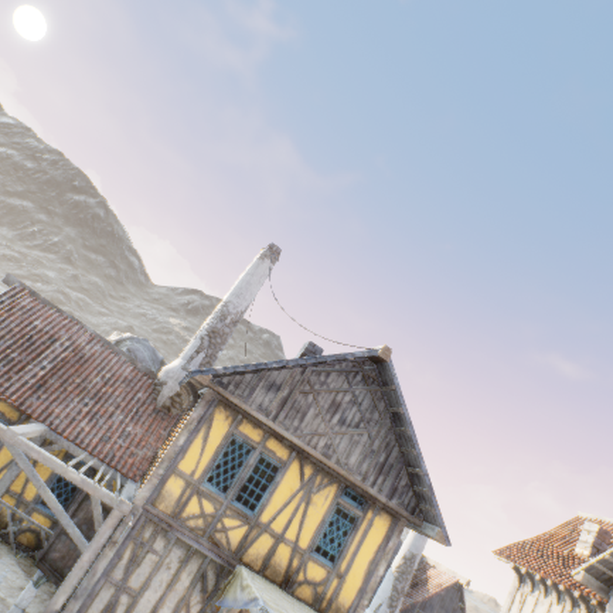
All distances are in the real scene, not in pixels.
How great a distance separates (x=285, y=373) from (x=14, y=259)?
79904 millimetres

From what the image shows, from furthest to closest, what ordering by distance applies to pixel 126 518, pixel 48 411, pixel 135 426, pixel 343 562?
pixel 135 426, pixel 48 411, pixel 343 562, pixel 126 518

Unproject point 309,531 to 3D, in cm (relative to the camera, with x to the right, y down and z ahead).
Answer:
(3, 530, 1039)

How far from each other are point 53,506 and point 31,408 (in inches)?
143

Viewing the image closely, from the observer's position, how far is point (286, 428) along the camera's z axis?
10500mm

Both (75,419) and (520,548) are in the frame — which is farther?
(520,548)

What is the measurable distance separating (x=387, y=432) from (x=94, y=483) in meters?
6.85

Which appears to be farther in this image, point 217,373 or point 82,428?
point 82,428

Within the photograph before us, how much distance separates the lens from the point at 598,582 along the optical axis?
455 inches

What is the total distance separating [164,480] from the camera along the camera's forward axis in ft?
31.5

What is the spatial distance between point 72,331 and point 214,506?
7.80 metres

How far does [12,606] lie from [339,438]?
25.6 feet

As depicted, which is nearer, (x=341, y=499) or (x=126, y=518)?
(x=126, y=518)

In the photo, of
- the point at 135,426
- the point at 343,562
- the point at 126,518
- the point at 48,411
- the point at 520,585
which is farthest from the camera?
the point at 520,585

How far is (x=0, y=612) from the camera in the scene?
26.7ft

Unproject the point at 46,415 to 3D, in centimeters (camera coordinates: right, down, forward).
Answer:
(-709, 300, 1153)

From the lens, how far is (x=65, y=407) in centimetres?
1215

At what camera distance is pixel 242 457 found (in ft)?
33.7

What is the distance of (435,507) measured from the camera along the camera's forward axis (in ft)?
34.5

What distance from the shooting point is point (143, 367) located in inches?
580

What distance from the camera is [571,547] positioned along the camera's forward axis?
50.7 ft

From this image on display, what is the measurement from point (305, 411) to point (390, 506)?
3042 millimetres

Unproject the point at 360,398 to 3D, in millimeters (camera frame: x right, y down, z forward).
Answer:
(1270, 2325, 11251)
